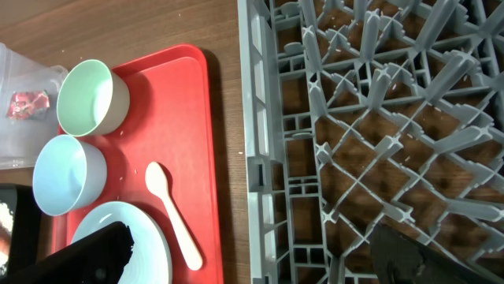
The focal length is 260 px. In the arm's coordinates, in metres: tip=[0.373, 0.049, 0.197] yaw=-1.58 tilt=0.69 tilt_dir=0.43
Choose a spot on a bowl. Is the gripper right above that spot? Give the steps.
Bowl: pixel (71, 165)
Where the gripper would land: (310, 204)
Error right in the picture ≈ -0.388 m
Error up in the picture ≈ 0.051 m
Picture right, in the arm's axes = (cos(yaw), sin(yaw)) = (cos(-1.58), sin(-1.58)) = (-0.009, -1.000)
Picture up, in the arm's axes = (-sin(yaw), cos(yaw)) = (1.000, -0.009)
Move = error right · picture right + error up · picture up = -0.388 · (-0.009, -1.000) + 0.051 · (1.000, -0.009) = (0.054, 0.388) m
New position = tip + move = (0.373, 0.049) + (0.054, 0.388) = (0.427, 0.437) m
Length of the move = √(0.054² + 0.388²) = 0.392 m
Lined up (within 0.02 m)? 0.392 ≥ 0.02, so no
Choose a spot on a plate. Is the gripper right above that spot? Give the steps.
Plate: pixel (147, 268)
Where the gripper would land: (310, 204)
Error right in the picture ≈ -0.215 m
Error up in the picture ≈ -0.090 m
Picture right, in the arm's axes = (cos(yaw), sin(yaw)) = (cos(-1.58), sin(-1.58)) = (-0.009, -1.000)
Picture up, in the arm's axes = (-sin(yaw), cos(yaw)) = (1.000, -0.009)
Move = error right · picture right + error up · picture up = -0.215 · (-0.009, -1.000) + (-0.090) · (1.000, -0.009) = (-0.088, 0.216) m
New position = tip + move = (0.373, 0.049) + (-0.088, 0.216) = (0.285, 0.265) m
Length of the move = √((-0.088)² + 0.216²) = 0.233 m
Lined up (within 0.02 m)? 0.233 ≥ 0.02, so no
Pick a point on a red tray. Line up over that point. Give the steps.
Red tray: pixel (163, 134)
Where the gripper would land: (310, 204)
Error right in the picture ≈ -0.207 m
Error up in the picture ≈ 0.092 m
Picture right, in the arm's axes = (cos(yaw), sin(yaw)) = (cos(-1.58), sin(-1.58)) = (-0.009, -1.000)
Picture up, in the arm's axes = (-sin(yaw), cos(yaw)) = (1.000, -0.009)
Move = error right · picture right + error up · picture up = -0.207 · (-0.009, -1.000) + 0.092 · (1.000, -0.009) = (0.094, 0.206) m
New position = tip + move = (0.373, 0.049) + (0.094, 0.206) = (0.467, 0.255) m
Length of the move = √(0.094² + 0.206²) = 0.226 m
Already lined up (within 0.02 m)? 0.226 ≥ 0.02, so no
